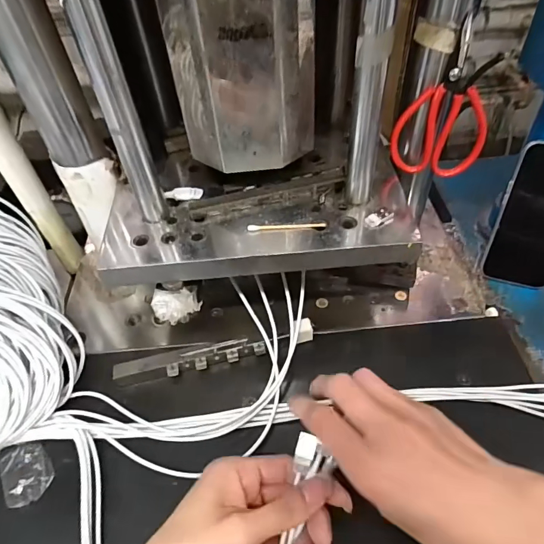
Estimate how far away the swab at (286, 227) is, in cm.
37.3
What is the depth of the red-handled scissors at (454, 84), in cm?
37.5
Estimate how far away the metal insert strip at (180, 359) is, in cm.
41.7
